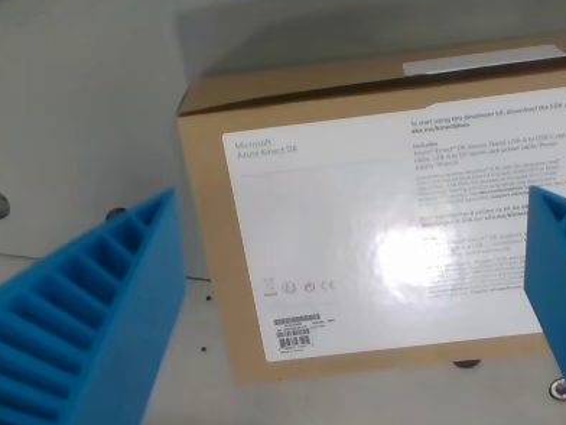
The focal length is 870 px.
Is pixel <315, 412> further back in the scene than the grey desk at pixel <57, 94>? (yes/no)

Yes.

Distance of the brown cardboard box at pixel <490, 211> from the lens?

41.6 cm.

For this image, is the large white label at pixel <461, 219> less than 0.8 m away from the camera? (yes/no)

Yes.

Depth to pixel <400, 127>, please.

40.1 cm.

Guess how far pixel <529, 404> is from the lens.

53.9 cm.

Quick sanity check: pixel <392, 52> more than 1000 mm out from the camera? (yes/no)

No.

